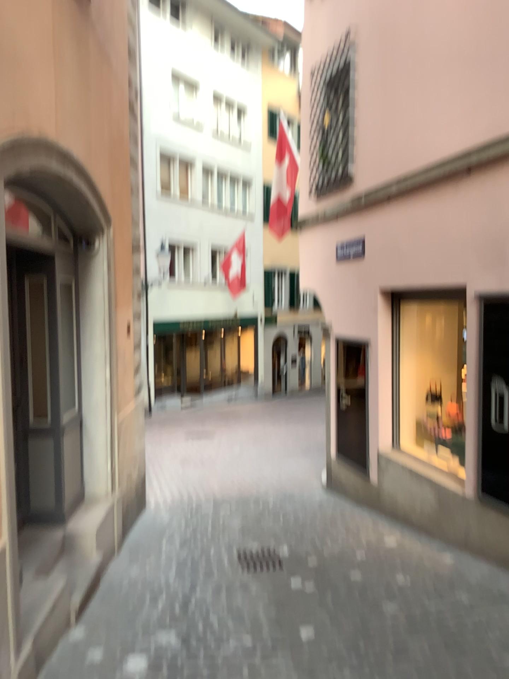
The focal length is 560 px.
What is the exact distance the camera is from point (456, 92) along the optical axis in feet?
14.8

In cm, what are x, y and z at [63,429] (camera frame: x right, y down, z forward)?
(-150, 72, 439)

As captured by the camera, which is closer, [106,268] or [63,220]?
[63,220]

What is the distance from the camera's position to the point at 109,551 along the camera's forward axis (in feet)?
15.2

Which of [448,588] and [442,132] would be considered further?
[442,132]

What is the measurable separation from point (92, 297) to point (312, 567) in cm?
297

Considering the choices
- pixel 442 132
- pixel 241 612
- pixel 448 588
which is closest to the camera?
pixel 241 612

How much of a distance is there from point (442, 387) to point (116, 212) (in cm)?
322

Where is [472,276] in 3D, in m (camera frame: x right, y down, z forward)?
(1.74, -0.50, 4.55)

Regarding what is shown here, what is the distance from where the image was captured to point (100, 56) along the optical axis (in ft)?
14.6

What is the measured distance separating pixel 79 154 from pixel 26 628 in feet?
10.0

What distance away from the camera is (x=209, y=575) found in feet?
14.9

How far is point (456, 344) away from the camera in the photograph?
4750 millimetres

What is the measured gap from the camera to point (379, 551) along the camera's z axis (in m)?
4.98

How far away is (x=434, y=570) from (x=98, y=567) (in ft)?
8.70

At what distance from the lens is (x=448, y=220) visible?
4.69 meters

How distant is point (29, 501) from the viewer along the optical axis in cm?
433

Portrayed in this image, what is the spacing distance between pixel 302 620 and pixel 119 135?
4.12 metres

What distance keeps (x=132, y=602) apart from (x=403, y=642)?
6.11ft

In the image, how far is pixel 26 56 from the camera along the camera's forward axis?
292 centimetres

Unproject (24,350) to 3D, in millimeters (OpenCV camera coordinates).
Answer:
(-1774, 97, 4316)

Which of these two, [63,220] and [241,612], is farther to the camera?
[63,220]

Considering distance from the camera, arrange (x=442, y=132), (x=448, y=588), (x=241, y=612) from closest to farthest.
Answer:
(x=241, y=612) < (x=448, y=588) < (x=442, y=132)
